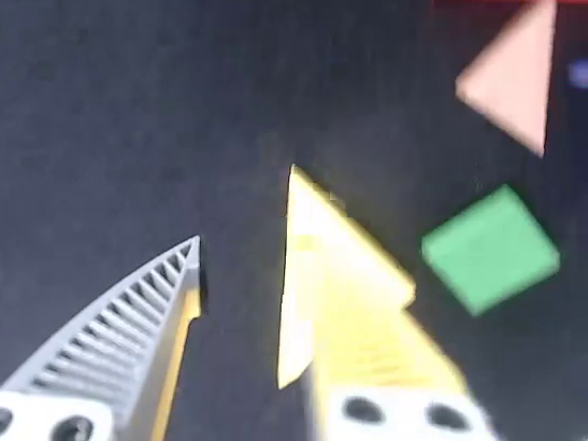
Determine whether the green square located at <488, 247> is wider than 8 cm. Nope
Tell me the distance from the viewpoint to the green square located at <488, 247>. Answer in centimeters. 17.8 cm
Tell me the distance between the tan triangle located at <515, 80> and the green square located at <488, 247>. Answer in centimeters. 6.1 cm
